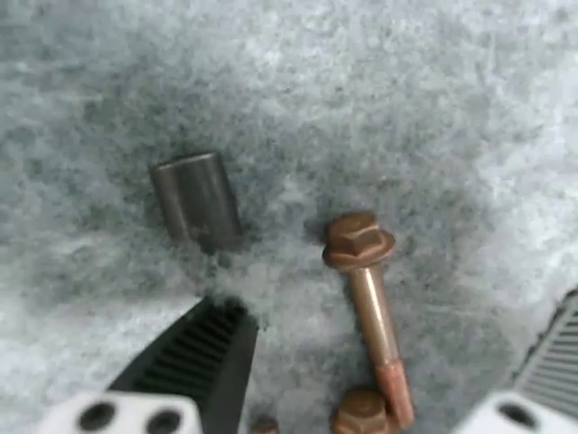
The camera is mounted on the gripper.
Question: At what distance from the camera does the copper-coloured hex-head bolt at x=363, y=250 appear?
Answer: Close to 0.108m.

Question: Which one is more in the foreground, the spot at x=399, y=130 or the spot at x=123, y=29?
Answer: I'd say the spot at x=123, y=29.

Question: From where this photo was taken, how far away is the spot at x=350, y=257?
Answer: 0.109m or so.

